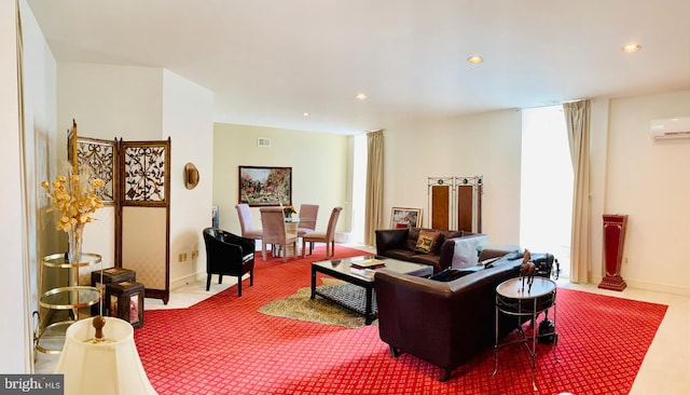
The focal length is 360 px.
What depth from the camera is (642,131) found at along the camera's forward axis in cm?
516

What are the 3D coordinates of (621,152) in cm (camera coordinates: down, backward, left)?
(-65, -532, -404)

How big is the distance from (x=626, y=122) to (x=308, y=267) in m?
5.40

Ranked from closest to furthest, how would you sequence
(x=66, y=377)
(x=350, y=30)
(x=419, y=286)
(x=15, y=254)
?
(x=66, y=377) < (x=15, y=254) < (x=419, y=286) < (x=350, y=30)

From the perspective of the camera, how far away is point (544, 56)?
376cm

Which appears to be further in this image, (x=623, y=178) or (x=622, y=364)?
(x=623, y=178)

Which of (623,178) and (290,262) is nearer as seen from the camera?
(623,178)

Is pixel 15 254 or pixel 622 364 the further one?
pixel 622 364

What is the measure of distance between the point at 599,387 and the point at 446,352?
1142 mm

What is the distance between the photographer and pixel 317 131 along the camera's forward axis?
917cm

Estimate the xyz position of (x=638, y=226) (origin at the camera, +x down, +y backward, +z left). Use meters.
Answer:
(0.41, -5.20, -4.19)

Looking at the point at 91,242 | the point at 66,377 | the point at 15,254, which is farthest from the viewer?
the point at 91,242

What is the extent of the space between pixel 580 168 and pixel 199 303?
5.66m

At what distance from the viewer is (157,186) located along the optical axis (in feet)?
14.3

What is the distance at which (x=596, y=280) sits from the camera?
548 cm

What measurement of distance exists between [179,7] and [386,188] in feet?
20.3

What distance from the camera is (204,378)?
8.97 ft

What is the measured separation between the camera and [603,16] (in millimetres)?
2893

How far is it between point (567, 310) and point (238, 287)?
13.2 feet

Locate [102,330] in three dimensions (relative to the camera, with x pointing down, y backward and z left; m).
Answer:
(0.39, -1.07, 0.71)

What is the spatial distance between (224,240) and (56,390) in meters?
4.44

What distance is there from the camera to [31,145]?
3086 millimetres

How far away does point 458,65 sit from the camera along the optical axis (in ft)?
13.4
